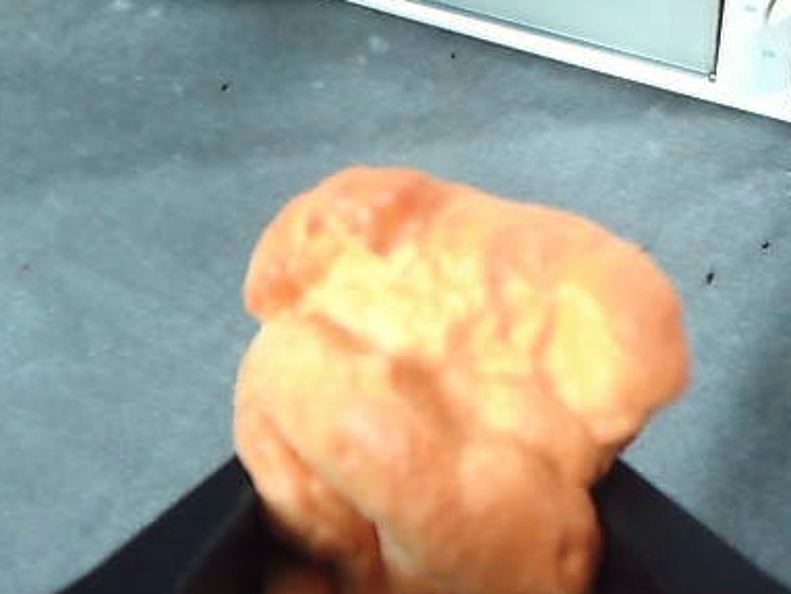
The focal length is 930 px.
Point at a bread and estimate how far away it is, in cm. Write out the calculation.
Pixel: (454, 375)
Edge pixels: (237, 452), (620, 452)
Size in pixels = 620 - 237 = 383 px
True size ≈ 4.2 cm
Distance from the camera = focal length * true size / size in pixels = 930 * 4.2 / 383 = 10.2 cm
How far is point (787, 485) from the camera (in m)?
0.28
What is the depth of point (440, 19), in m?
0.36
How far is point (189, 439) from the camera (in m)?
0.33
